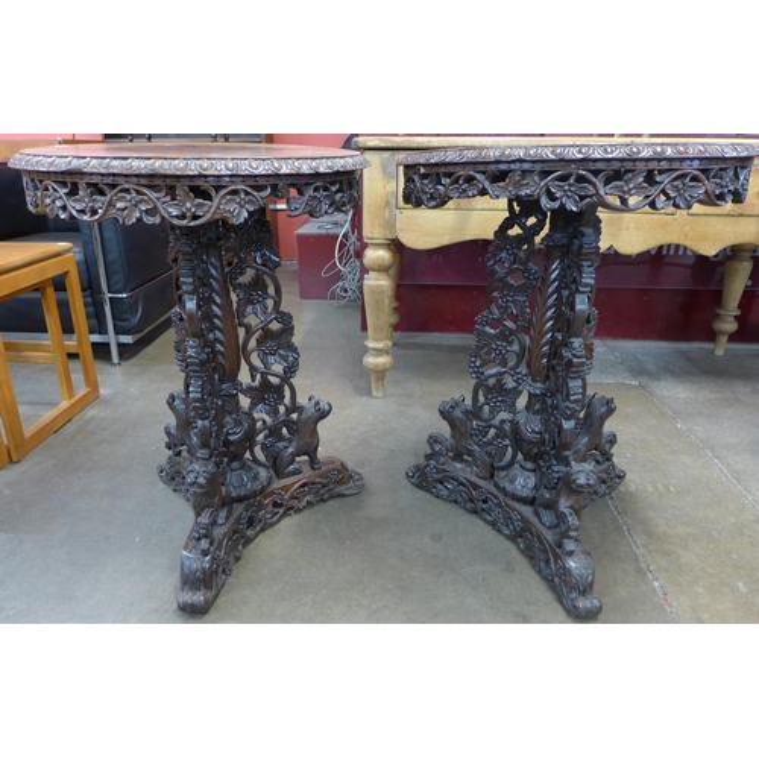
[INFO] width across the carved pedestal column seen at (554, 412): 1.0 feet
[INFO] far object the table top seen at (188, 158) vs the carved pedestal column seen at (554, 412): the carved pedestal column
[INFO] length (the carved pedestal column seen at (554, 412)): 2.4 feet
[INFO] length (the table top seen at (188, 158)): 1.7 feet
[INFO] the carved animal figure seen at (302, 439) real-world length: 0.5 feet
